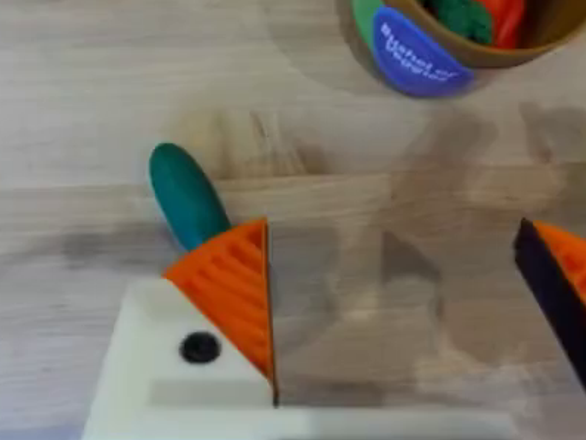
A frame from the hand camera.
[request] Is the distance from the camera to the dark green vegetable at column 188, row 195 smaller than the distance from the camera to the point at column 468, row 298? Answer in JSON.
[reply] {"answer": true}
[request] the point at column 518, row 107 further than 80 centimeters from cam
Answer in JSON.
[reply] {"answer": false}
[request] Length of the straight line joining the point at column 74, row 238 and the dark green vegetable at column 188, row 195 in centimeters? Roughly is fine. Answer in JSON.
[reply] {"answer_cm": 8}
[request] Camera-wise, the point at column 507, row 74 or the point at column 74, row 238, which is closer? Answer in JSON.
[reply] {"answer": "point at column 74, row 238"}
